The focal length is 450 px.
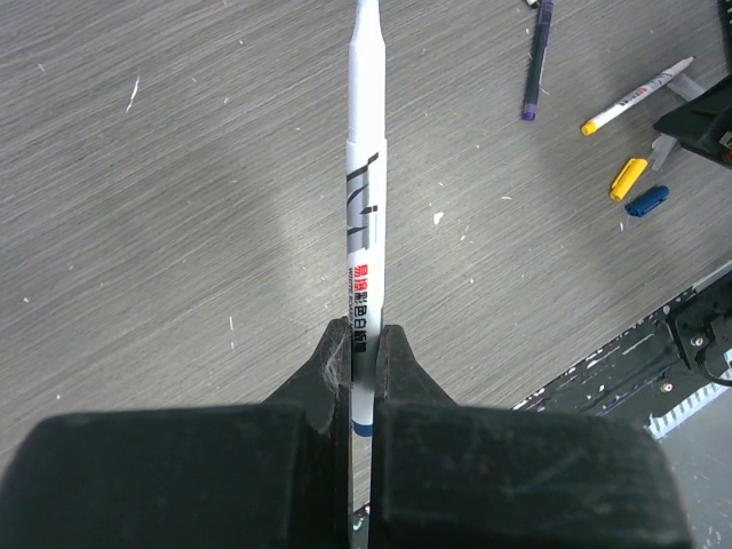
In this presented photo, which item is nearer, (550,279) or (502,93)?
(502,93)

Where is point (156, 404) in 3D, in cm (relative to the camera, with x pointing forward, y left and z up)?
(33.6, 15.9, -9.7)

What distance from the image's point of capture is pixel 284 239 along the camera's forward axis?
1.123ft

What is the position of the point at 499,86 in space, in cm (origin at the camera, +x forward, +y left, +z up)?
(36.6, -10.9, 15.6)

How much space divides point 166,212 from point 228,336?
102mm

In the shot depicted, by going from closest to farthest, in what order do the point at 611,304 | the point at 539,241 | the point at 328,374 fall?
the point at 328,374
the point at 539,241
the point at 611,304

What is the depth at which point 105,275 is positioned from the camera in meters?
0.316

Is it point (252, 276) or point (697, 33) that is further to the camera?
point (697, 33)

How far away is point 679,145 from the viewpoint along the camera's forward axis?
416 millimetres

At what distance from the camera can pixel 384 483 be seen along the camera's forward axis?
3.5cm

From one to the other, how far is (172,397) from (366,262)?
11.10 inches

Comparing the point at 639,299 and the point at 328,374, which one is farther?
the point at 639,299

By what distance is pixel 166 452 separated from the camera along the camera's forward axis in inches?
1.27

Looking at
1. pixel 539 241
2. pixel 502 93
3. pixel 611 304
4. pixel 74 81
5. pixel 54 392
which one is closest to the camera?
pixel 74 81

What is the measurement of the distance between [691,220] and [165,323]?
0.485 m

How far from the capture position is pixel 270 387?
35.6 cm

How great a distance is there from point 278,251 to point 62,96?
175 mm

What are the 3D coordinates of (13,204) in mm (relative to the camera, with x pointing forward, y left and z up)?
(296, 236, 48)

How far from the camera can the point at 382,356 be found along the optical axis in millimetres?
110

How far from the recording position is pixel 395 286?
0.369 m

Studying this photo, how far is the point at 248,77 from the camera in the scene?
1.049ft

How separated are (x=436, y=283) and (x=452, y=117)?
135 millimetres

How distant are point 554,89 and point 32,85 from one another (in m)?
0.389
